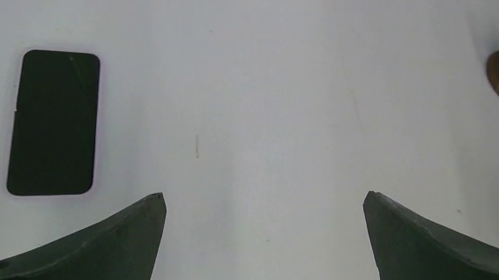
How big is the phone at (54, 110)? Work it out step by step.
Physical span ≈ 13.9 cm
Edges: (49, 195), (58, 51)
Span in pixels = √((58 − 49)² + (195 − 51)²) = 144 px
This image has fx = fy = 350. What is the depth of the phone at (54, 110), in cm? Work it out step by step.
Distance from the camera = focal length × physical span ÷ span in pixels = 350 × 13.9 ÷ 144 = 33.8 cm
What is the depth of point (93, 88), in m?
0.331
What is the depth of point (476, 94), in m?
0.498
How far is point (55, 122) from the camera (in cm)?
31.3
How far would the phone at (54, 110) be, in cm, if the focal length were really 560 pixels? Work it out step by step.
Distance from the camera = focal length × physical span ÷ span in pixels = 560 × 13.9 ÷ 144 = 54.1 cm
